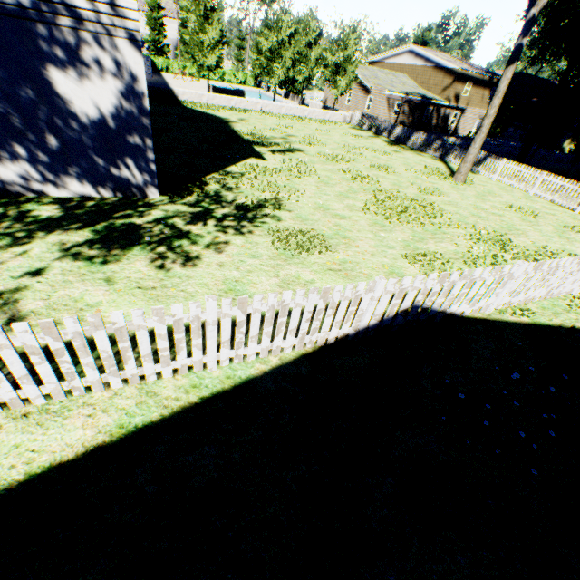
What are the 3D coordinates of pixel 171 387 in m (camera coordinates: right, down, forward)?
(-1.56, 1.29, 3.83)

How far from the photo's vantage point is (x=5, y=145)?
21.8ft

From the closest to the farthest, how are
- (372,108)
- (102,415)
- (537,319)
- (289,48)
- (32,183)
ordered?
(102,415) < (537,319) < (32,183) < (289,48) < (372,108)

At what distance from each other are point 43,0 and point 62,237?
4512mm

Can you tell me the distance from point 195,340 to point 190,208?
18.7ft

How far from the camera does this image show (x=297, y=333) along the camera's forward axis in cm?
499

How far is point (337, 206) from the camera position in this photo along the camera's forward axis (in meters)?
10.3

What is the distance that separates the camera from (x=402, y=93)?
113 feet

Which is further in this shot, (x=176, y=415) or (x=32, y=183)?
(x=32, y=183)

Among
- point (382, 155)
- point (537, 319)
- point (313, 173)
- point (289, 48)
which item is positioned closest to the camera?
point (537, 319)

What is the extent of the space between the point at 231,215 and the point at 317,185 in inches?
199

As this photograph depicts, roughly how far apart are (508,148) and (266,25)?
24.2 metres

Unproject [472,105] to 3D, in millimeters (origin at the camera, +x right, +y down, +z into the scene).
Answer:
(24932, -25179, 39594)

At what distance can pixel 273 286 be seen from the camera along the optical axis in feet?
19.5

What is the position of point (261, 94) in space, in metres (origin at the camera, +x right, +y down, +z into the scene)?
(-4.70, -32.18, 47.78)

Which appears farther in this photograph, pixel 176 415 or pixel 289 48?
pixel 289 48

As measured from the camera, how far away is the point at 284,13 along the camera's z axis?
990 inches

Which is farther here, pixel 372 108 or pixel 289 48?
pixel 372 108

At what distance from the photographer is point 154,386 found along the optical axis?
150 inches

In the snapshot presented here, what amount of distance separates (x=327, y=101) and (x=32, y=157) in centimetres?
4787

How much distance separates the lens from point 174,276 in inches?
224

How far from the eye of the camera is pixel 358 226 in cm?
918

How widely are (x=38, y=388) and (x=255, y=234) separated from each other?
5446 millimetres
